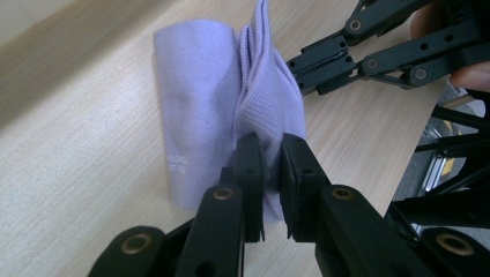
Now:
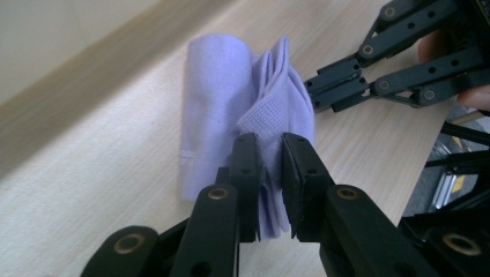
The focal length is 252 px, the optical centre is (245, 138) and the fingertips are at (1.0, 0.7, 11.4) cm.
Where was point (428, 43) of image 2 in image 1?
[421, 17]
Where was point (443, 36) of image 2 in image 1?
[436, 9]
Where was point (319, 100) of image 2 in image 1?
[303, 82]
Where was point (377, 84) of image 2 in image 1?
[365, 63]
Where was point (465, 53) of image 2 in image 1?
[460, 27]
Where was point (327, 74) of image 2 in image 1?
[311, 53]
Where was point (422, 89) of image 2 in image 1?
[413, 68]
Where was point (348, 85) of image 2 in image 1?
[334, 65]
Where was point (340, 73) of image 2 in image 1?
[325, 51]
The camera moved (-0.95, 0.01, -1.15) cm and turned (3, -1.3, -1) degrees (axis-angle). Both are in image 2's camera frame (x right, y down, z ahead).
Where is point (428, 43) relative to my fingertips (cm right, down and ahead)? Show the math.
Same point in image 1: (421, 17)
Lens distortion: small
Corrected for the turn = (421, 17) rotated by (-3, 1.3, 1) degrees = (427, 34)
Parallax in y = 34 - 43 = -9 px, too small to triangulate
Depth by eye ≈ 15.8 cm
Right of the camera ≈ 11.6 cm
Down from the camera ≈ -6.1 cm
From the fingertips = (right, down, depth) - fingertips = (11.6, -6.1, 15.8) - (1.0, 0.7, 11.4) = (10.6, -6.8, 4.4) cm
Between the fingers? no
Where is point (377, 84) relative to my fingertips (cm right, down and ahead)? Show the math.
Same point in image 1: (365, 63)
Lens distortion: small
Corrected for the turn = (365, 63) rotated by (-3, 1.3, 1) degrees = (372, 79)
Parallax in x = 372 - 377 = -5 px, too small to triangulate
Depth by eye ≈ 13.7 cm
Right of the camera = (x - centre x) · depth / focal length = (377 - 245) · 13.7 / 252 = 7.2 cm
Down from the camera = (y - centre y) · depth / focal length = (84 - 138) · 13.7 / 252 = -2.9 cm
From the fingertips = (right, down, depth) - fingertips = (7.2, -2.9, 13.7) - (1.0, 0.7, 11.4) = (6.2, -3.6, 2.3) cm
Between the fingers? no
